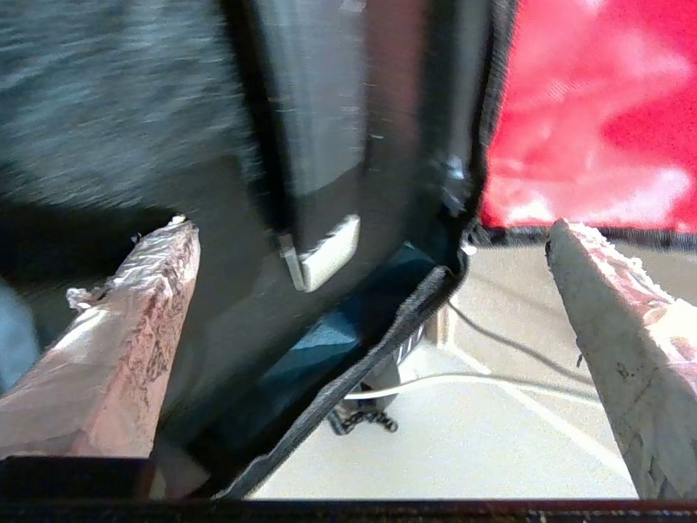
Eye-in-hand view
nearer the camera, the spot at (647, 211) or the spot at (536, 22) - the spot at (536, 22)
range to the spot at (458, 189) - 23 cm
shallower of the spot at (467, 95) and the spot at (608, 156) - the spot at (467, 95)
